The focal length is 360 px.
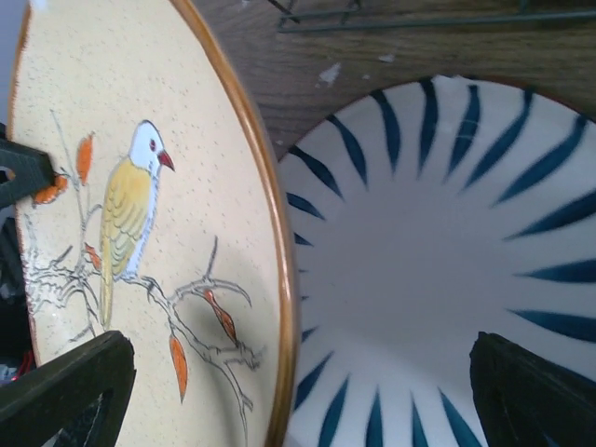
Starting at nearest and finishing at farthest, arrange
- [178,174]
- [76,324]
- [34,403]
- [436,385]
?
[34,403], [178,174], [436,385], [76,324]

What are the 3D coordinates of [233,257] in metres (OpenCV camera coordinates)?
(-0.015, 0.008, 0.088)

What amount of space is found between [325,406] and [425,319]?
0.07 metres

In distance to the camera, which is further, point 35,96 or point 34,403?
point 35,96

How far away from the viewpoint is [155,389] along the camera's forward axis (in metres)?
0.12

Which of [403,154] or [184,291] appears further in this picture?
[403,154]

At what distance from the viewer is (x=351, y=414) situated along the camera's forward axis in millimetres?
170

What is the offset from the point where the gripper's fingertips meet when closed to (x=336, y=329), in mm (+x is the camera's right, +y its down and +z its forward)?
(19, 20, 93)

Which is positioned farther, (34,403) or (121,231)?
(121,231)

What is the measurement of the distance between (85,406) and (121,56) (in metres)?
0.10

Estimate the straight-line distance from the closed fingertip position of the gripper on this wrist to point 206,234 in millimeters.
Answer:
40

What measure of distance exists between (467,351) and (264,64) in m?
0.26

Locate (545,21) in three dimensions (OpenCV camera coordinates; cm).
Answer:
(12.2, -9.9, 17.7)

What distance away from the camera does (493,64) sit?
18.6 cm

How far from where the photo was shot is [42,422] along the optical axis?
6.3cm

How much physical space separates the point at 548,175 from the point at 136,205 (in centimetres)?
16.1

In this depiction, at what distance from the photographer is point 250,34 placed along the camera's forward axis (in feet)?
1.07

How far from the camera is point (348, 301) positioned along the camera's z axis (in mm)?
189

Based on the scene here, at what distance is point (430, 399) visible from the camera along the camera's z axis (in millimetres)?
153

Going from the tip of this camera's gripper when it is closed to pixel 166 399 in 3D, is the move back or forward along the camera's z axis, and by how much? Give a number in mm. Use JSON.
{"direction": "forward", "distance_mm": 25}

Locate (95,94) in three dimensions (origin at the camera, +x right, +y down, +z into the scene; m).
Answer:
(-0.075, -0.048, 0.135)

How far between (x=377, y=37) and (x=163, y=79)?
184 mm

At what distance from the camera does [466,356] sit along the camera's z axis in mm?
150

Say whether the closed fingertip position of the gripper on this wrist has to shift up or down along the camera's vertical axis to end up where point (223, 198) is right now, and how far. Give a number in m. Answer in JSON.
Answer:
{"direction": "up", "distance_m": 0.040}

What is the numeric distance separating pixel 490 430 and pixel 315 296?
123mm

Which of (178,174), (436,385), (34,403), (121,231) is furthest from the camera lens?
(436,385)

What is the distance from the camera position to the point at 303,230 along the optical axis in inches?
8.62
